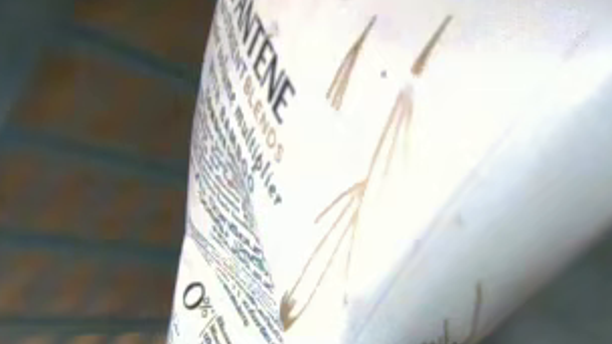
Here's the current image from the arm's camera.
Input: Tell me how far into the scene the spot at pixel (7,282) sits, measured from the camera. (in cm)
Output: The spot at pixel (7,282) sits about 39.6 cm away.
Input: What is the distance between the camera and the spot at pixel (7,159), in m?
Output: 0.363 m.
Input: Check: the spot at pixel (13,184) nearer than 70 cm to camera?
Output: yes
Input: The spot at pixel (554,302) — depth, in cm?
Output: 28.8 cm or so.
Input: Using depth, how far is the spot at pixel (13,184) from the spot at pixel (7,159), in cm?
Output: 1.6 cm
